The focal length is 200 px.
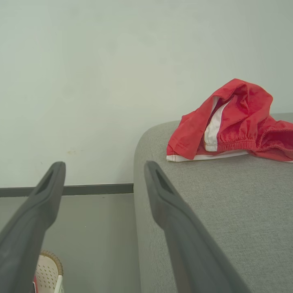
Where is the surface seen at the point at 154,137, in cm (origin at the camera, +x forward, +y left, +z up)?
(53.6, -2.0, 2.2)

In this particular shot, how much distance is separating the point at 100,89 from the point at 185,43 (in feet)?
0.88

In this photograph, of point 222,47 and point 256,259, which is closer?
point 256,259

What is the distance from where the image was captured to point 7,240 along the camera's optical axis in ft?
0.19

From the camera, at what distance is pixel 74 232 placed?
2.117ft

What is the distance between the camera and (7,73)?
1.836 ft

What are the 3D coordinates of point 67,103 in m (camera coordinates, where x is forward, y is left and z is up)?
(0.622, 0.254, 0.139)

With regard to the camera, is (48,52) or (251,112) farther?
(48,52)

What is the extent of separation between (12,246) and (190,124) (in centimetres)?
35.6

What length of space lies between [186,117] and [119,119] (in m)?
0.25

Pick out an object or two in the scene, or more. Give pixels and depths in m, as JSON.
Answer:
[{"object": "red shorts", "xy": [237, 121], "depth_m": 0.365}]

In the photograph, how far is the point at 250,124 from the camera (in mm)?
357

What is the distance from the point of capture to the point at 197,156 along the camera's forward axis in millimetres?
396

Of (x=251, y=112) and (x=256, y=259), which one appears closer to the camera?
(x=256, y=259)

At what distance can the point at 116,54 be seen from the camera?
0.57 m

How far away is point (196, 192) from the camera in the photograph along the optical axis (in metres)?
0.34

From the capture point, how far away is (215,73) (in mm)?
624

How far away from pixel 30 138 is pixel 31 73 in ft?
0.74
